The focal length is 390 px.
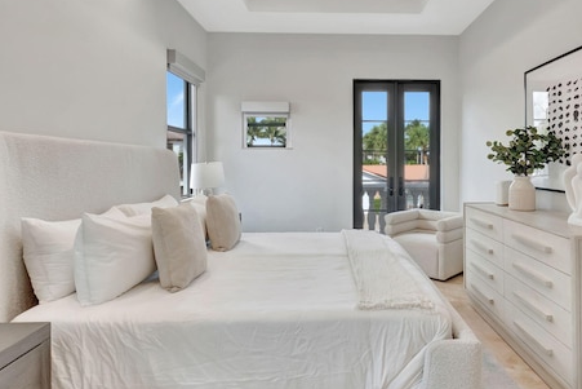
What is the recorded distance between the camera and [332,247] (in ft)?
8.72

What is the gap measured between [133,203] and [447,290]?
2.78m

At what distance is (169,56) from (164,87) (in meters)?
0.32

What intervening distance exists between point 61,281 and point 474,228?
2.79 metres

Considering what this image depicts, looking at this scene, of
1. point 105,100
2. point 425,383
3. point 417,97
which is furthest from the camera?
point 417,97

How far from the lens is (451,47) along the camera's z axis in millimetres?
4576

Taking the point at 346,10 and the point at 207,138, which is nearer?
the point at 346,10

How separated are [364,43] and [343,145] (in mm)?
1241

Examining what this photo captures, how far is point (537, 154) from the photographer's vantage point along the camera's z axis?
8.57ft

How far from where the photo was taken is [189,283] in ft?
6.32

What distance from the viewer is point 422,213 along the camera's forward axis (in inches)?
172

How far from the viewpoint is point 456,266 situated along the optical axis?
3.91m

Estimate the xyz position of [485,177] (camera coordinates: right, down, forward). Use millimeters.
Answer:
(2057, -178, 3928)

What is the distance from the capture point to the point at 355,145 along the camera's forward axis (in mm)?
4791

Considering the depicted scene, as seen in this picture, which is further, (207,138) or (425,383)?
(207,138)

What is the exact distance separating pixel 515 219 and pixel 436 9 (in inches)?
97.1

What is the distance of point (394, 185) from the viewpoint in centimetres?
479

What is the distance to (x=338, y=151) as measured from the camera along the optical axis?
4751 millimetres

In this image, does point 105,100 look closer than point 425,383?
No

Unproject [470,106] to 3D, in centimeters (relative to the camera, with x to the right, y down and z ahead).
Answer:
(206, -101, 429)

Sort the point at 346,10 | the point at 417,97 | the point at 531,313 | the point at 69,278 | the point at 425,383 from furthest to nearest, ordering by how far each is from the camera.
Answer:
the point at 417,97, the point at 346,10, the point at 531,313, the point at 69,278, the point at 425,383

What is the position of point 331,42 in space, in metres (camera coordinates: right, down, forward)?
(0.50, -1.82, 4.67)

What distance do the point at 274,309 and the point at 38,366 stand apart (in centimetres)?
76
